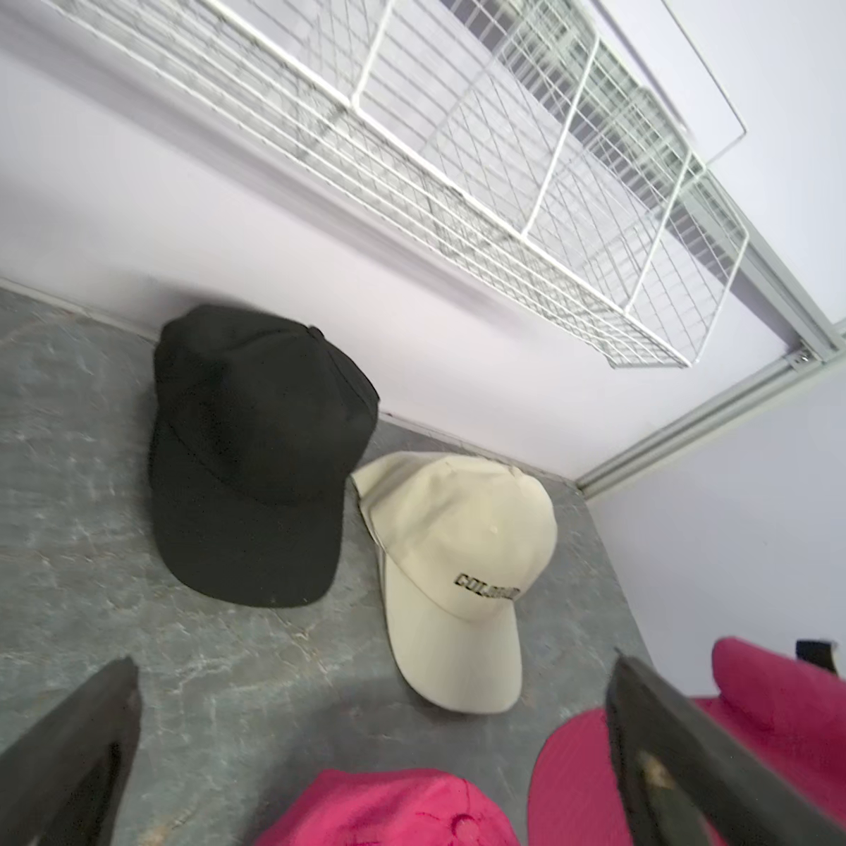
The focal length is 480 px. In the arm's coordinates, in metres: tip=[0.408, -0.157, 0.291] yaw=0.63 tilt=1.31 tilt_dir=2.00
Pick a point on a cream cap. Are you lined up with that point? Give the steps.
Cream cap: at (455, 557)
Where the gripper would land if lowered straight down: (65, 830)
Error right in the image ~ 0.248 m
Error up in the image ~ 0.193 m
Image right, in the arm's axes = (cos(yaw), sin(yaw)) = (cos(0.63), sin(0.63)) = (0.808, 0.589)
Image up, in the arm's axes = (-sin(yaw), cos(yaw)) = (-0.589, 0.808)
Move = error right * image right + error up * image up = 0.248 * (0.808, 0.589) + 0.193 * (-0.589, 0.808) = (0.087, 0.302) m
New position = tip + move = (0.408, -0.157) + (0.087, 0.302) = (0.495, 0.145) m
Distance to move = sqrt(0.087**2 + 0.302**2) = 0.314 m
Lined up (within 0.02 m)? 0.314 >= 0.02, so no
